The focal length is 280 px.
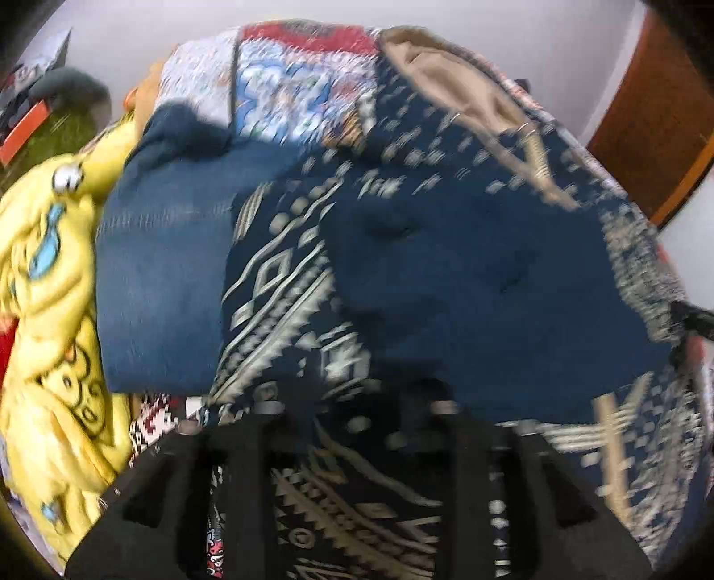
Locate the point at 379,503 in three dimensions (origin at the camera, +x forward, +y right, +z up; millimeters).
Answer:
(92, 9, -93)

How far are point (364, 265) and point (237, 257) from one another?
0.073 meters

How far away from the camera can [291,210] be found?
0.540 feet

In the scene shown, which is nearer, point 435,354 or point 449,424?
point 449,424

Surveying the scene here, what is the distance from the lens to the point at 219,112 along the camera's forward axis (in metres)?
0.248

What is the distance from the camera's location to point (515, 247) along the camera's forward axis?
0.150 metres

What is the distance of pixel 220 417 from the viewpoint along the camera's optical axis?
119 mm

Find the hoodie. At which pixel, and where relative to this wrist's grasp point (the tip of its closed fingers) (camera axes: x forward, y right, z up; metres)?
[446, 267], offset (0.013, 0.048, 0.047)

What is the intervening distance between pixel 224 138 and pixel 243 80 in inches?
3.80

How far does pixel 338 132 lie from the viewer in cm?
27.3

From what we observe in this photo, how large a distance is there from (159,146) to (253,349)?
0.233m

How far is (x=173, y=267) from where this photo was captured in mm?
170

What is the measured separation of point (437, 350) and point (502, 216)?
0.105 meters

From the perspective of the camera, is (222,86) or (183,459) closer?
(183,459)

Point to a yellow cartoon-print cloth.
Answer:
(48, 312)

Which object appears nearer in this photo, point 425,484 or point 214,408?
point 425,484

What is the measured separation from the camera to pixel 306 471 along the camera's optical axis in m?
0.106

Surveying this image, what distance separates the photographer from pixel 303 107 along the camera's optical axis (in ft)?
0.961

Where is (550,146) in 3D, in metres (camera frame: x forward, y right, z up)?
(0.182, 0.179, 0.134)
